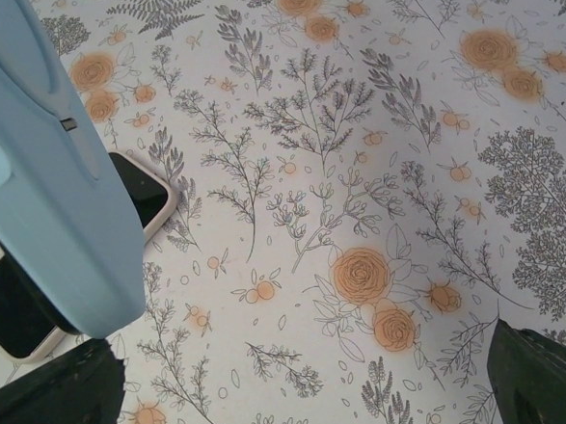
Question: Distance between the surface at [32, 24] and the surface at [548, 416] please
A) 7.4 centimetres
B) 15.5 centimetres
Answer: B

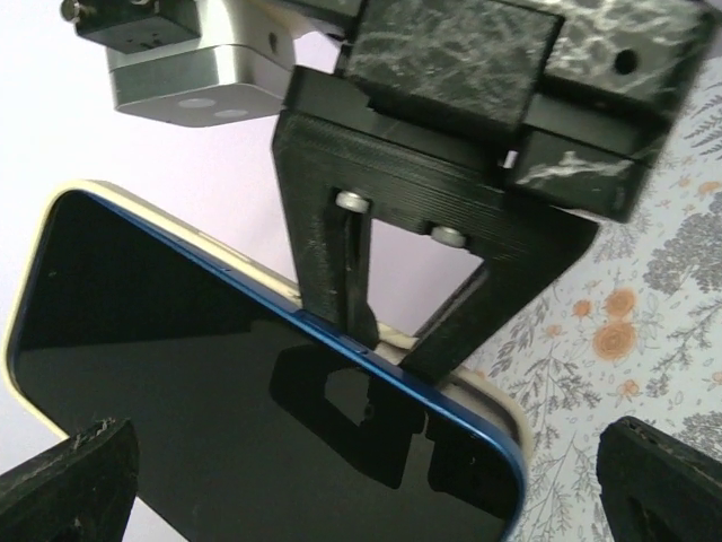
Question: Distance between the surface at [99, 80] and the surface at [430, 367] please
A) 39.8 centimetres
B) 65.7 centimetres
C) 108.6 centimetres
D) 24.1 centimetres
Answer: A

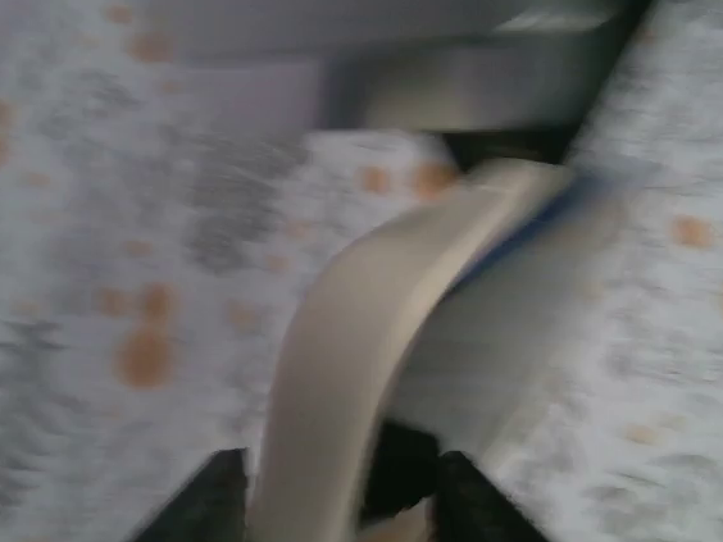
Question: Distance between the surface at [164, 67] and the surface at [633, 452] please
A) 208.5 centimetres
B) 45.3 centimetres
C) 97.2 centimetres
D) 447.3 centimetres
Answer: B

